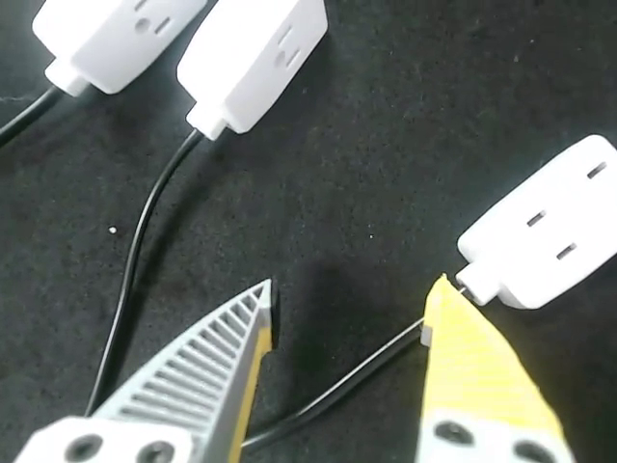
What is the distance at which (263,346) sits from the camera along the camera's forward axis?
4.41 inches

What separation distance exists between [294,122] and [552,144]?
86 mm

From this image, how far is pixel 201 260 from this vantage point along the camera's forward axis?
0.147 m

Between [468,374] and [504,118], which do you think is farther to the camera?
[504,118]

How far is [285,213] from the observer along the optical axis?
148 mm

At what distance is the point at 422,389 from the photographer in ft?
0.461

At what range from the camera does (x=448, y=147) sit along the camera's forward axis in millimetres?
148

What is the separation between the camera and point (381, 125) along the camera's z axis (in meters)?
0.149

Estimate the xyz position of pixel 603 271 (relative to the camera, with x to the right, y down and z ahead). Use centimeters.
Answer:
(9.9, 1.5, 14.2)

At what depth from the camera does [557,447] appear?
0.072 meters

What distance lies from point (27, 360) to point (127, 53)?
107 mm

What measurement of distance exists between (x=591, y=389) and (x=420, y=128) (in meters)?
0.099

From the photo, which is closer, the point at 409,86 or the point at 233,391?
the point at 233,391

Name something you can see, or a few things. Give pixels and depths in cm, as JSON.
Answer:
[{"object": "white outlet socket", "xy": [546, 236], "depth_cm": 12.5}]

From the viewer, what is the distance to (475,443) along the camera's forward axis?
2.84 inches

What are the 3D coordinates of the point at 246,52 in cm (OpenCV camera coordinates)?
(-1.5, -4.9, 12.5)

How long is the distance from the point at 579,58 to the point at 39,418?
8.57 inches
